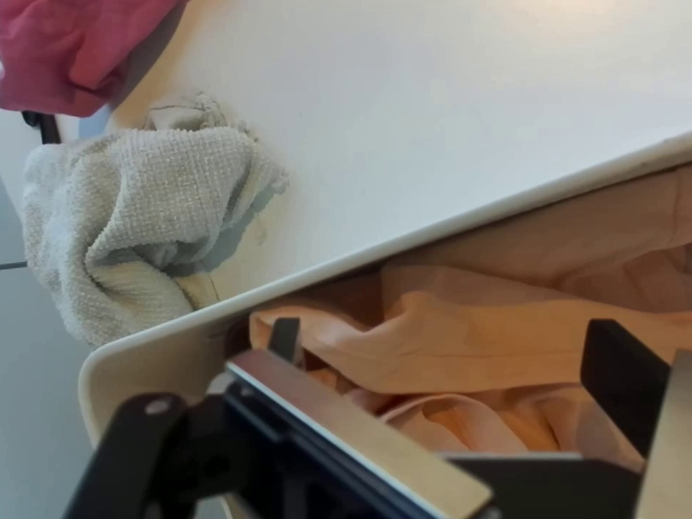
Under 4 cm from the camera, the spot at pixel (534,497)? No
How far does the camera sit from the spot at pixel (446,156)? Give it in centimetres. Use a full sentence. The distance from the camera to the spot at pixel (446,156) is 33.0 cm.
Estimate the real-world distance between the spot at pixel (534,497) and the spot at pixel (446,156). Give it in centimetres. Use a full sentence. Measured in 3D, the distance from the spot at pixel (534,497) to the spot at pixel (446,156) is 26.9 cm.
Is the distance from the camera to the spot at pixel (252,202) greater than the distance to the spot at pixel (595,346)? Yes
Compute the depth of the spot at pixel (395,297) in camera coordinates. Give it in centimetres. Use a full sentence. The spot at pixel (395,297) has a depth from the camera of 22.6 cm.
Range to the spot at pixel (277,36)? Give it in centimetres. Use a full sentence. In this image, the depth of the spot at pixel (277,36) is roughly 37.1 cm.
